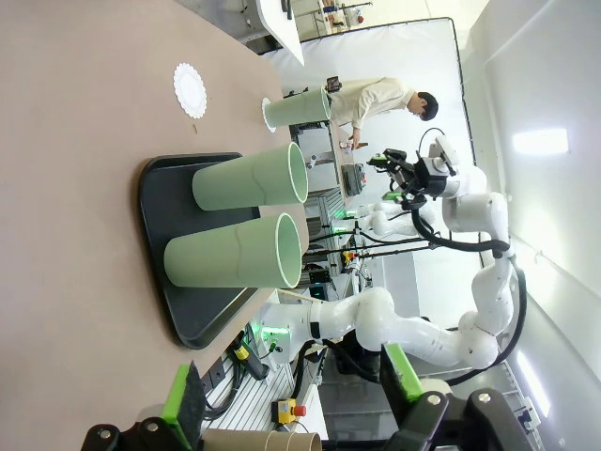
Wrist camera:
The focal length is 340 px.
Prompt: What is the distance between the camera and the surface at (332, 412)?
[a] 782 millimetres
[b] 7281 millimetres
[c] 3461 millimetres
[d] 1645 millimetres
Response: c

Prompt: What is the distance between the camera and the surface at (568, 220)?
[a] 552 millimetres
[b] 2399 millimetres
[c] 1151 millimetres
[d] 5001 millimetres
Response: b

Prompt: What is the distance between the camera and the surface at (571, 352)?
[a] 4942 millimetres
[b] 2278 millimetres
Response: b

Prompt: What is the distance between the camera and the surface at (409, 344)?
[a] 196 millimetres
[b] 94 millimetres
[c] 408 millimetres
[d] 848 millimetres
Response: d

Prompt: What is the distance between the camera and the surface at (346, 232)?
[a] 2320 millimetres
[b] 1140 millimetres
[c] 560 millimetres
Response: a

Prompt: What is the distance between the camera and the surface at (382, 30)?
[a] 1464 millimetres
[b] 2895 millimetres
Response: b

